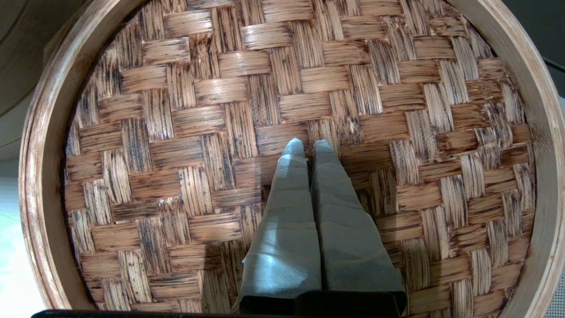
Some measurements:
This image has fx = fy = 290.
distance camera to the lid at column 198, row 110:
13.6 cm
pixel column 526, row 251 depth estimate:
15.3 cm
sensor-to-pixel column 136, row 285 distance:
13.9 cm
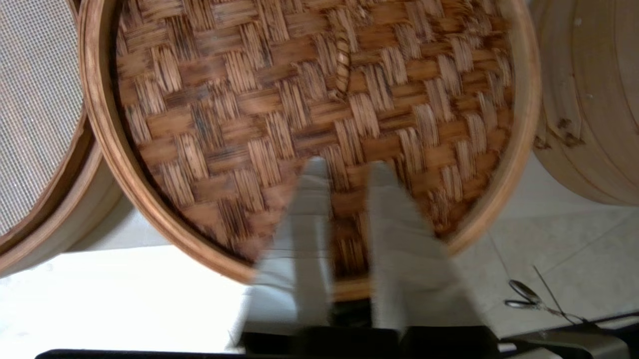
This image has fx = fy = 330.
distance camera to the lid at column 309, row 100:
18.9 cm
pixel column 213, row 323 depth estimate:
29.9 cm
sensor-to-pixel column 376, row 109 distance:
19.6 cm
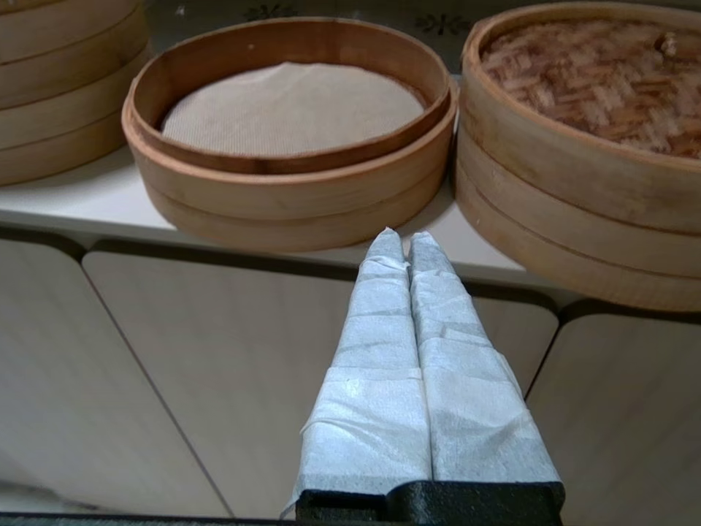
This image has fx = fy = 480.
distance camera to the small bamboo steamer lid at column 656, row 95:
28.1 cm
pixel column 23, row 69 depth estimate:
36.1 cm
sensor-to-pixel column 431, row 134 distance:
32.7 cm
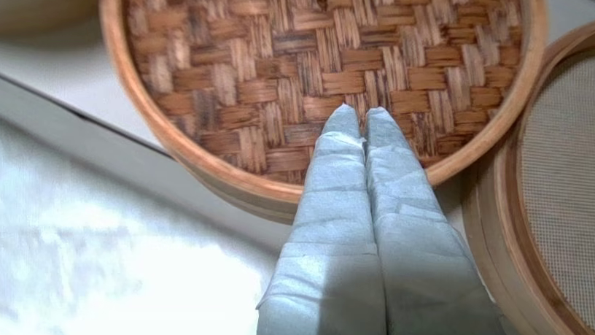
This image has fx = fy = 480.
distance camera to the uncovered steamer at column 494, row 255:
29.8 cm
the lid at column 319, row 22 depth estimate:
27.9 cm
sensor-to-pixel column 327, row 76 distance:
27.2 cm
